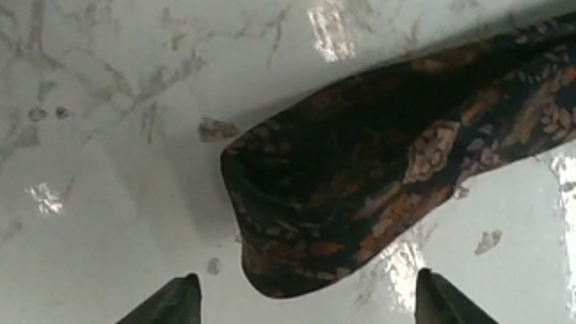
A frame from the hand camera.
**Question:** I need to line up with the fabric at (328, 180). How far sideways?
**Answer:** Right 6 millimetres.

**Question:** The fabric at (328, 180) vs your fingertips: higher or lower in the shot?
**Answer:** Higher.

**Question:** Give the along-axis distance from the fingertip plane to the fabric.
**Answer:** 38 millimetres.

